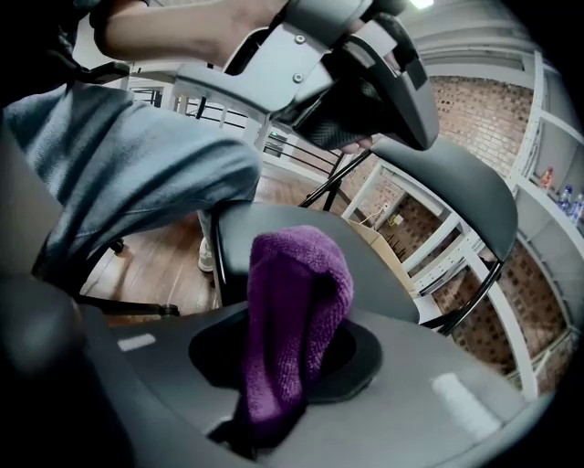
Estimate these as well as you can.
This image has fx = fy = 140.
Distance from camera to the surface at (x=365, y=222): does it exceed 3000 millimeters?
Nope

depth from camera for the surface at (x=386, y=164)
925 millimeters

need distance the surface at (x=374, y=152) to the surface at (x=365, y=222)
1555 millimeters

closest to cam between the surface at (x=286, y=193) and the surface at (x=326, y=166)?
The surface at (x=286, y=193)

